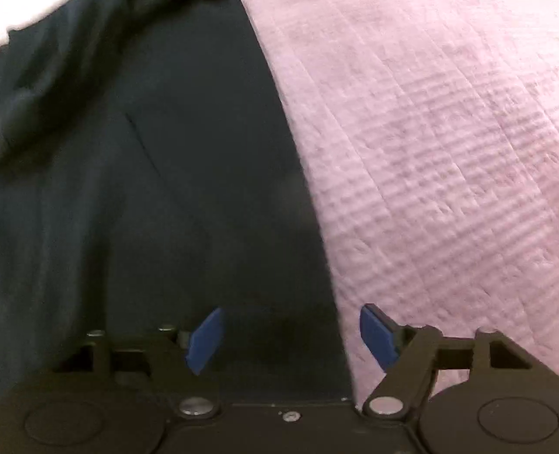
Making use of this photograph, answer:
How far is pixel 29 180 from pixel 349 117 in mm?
354

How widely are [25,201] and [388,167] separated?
37.7 cm

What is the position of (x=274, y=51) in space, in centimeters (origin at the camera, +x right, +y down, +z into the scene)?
(-0.7, -19.0, 31.3)

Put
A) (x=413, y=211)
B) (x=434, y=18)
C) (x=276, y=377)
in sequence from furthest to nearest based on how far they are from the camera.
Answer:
(x=434, y=18) > (x=413, y=211) > (x=276, y=377)

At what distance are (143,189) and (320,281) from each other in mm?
164

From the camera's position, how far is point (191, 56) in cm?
30.7

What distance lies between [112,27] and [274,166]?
285mm

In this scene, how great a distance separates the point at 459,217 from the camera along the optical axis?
0.774 ft

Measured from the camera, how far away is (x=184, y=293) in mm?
227

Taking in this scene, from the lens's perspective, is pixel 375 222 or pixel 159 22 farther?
pixel 159 22

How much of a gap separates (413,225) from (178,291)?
18.7cm

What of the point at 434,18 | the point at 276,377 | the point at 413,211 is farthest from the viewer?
the point at 434,18

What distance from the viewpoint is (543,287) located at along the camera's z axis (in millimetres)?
206

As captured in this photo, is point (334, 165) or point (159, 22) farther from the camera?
point (159, 22)

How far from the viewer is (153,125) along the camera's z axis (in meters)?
0.28

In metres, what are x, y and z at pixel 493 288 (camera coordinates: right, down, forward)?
(0.172, 0.048, 0.215)

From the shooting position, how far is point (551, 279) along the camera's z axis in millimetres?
207

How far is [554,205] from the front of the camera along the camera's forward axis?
0.23 meters

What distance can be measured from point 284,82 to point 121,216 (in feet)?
0.65

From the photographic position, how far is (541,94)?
0.863 ft

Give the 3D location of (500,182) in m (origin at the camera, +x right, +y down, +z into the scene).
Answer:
(0.199, -0.041, 0.240)

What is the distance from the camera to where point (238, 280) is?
225mm

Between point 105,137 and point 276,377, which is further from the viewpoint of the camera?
point 105,137
